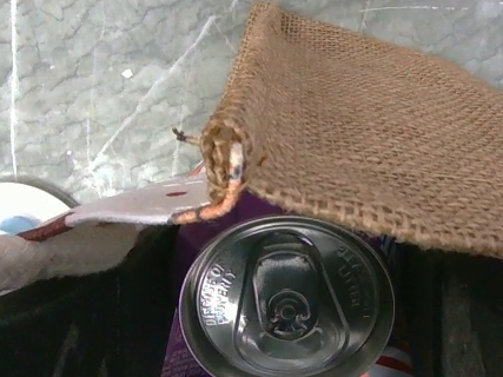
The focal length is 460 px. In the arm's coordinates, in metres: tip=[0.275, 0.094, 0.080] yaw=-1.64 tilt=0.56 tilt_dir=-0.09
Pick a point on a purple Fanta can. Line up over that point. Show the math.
Purple Fanta can: at (286, 304)
Going straight down, the gripper lands at: (298, 220)
Gap right in the picture ≈ -0.003 m
Gap up in the picture ≈ -0.004 m
Picture right, in the arm's axes = (cos(yaw), sin(yaw)) = (cos(-1.64), sin(-1.64)) = (-0.069, -0.998)
Picture up, in the arm's axes = (-sin(yaw), cos(yaw)) = (0.998, -0.069)
Move = gap right × picture right + gap up × picture up = -0.003 × (-0.069, -0.998) + (-0.004) × (0.998, -0.069) = (-0.004, 0.003) m
Target = tip + move = (0.275, 0.094) + (-0.004, 0.003) = (0.271, 0.097) m
Length of the move = √((-0.004)² + 0.003²) = 0.005 m
Lined up already (within 0.02 m)? 0.005 < 0.02, so yes
